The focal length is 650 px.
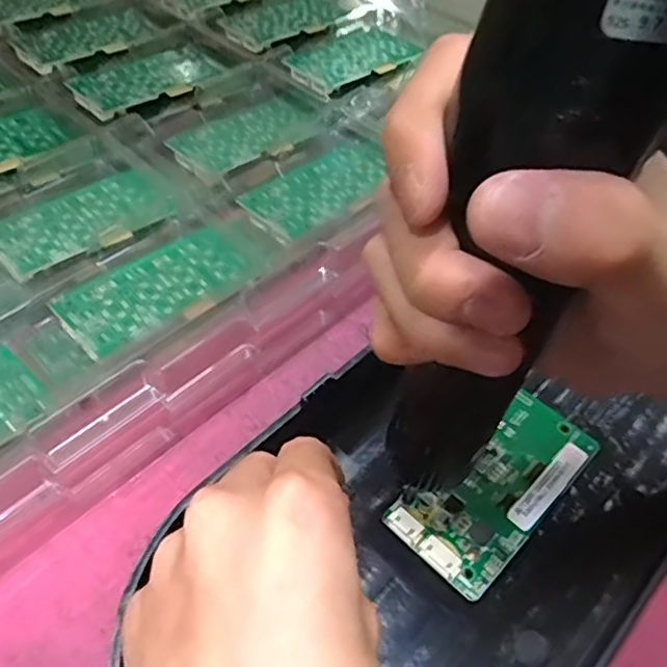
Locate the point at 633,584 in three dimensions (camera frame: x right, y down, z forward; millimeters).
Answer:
(121, 102, 262)

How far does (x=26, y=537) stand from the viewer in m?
0.254

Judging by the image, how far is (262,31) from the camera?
44.8cm

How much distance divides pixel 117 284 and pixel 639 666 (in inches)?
10.81

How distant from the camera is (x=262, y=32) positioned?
1.470 feet

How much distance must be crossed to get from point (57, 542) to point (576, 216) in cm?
23.1

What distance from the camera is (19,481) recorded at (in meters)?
0.260

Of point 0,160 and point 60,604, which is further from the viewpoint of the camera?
point 0,160

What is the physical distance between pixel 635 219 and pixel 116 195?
1.001 ft

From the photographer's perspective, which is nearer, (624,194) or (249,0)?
(624,194)

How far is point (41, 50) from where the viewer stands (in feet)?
1.368

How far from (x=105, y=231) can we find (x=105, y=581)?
0.179m

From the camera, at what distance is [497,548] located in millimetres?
257

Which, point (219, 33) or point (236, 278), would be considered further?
point (219, 33)

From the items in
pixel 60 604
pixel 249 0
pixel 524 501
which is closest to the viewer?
pixel 60 604

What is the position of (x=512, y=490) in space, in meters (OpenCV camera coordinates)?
(0.076, 0.066, 0.273)

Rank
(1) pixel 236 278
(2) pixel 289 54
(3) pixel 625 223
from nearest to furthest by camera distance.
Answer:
(3) pixel 625 223 → (1) pixel 236 278 → (2) pixel 289 54

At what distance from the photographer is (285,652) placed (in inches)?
6.02

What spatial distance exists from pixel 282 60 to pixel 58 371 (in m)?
0.250

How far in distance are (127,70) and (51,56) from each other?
5.0 cm

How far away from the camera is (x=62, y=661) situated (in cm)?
23.6

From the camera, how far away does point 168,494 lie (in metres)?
0.276

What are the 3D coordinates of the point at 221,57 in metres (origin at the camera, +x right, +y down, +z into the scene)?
(-0.075, -0.185, 0.435)
